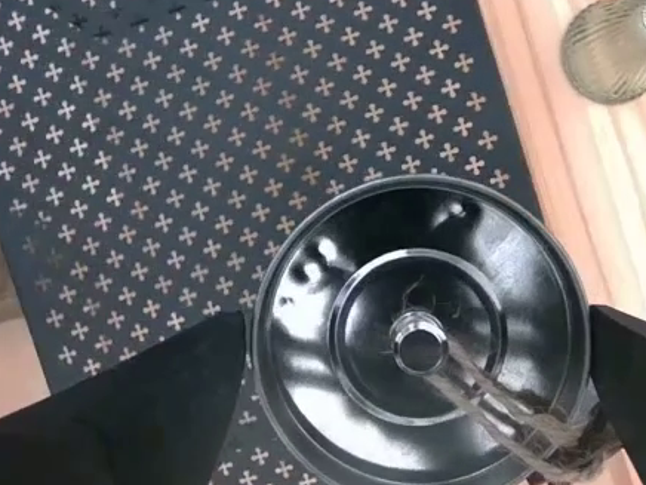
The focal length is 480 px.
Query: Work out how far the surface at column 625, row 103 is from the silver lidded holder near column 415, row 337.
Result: About 29.6 centimeters.
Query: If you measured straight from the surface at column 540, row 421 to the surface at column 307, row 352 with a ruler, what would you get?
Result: About 5.5 centimeters.
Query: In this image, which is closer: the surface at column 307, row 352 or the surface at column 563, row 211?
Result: The surface at column 307, row 352.
